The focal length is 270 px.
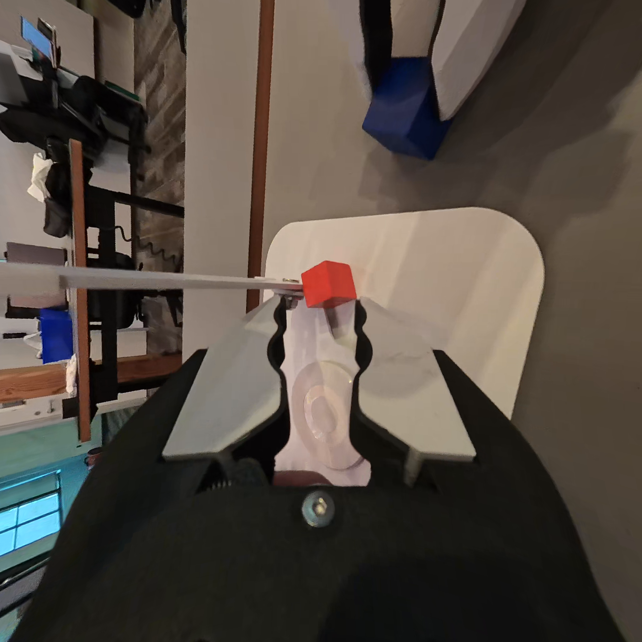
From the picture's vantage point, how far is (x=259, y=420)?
0.225 feet

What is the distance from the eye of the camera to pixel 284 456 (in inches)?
7.65

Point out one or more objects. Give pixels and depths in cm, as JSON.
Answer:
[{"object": "red cube", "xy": [328, 284], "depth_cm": 13.6}]

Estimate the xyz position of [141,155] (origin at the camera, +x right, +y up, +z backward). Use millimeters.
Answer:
(-2234, 2056, -3349)

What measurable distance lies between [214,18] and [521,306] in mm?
371

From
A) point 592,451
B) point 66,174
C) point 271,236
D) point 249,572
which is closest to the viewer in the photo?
point 249,572

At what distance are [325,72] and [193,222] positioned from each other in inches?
8.53

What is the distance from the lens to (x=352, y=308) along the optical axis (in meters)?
0.152

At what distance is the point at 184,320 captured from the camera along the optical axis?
34.4 centimetres

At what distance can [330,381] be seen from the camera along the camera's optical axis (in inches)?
6.11

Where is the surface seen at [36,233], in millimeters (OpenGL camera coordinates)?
(-3114, 955, -2953)

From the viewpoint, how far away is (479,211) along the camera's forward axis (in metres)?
0.106

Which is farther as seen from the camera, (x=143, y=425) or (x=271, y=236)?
(x=271, y=236)

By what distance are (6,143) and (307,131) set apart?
14.417 feet

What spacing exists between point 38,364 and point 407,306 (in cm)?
387.6

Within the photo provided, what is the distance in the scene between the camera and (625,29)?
0.264 feet

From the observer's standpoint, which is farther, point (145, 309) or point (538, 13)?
point (145, 309)

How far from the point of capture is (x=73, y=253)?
114.0 centimetres
